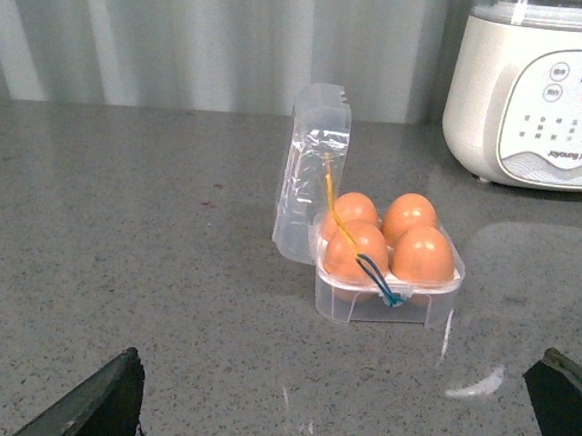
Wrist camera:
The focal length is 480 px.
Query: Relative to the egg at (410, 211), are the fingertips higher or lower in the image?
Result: lower
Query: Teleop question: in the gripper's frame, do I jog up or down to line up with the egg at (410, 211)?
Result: down
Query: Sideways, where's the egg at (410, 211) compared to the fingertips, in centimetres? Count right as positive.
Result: 7.7
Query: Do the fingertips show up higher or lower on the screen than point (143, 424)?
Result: higher
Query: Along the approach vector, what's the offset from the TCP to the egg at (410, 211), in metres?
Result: 0.240
